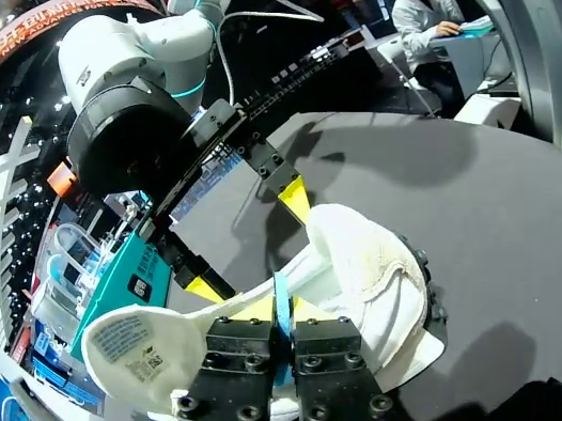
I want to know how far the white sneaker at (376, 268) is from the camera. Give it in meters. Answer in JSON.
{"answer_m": 0.083}
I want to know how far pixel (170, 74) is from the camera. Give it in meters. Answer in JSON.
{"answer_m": 0.224}
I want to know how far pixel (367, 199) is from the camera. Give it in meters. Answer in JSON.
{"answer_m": 0.260}
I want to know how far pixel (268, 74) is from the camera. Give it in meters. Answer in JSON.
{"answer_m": 2.139}
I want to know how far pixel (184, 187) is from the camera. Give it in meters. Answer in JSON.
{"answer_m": 0.171}
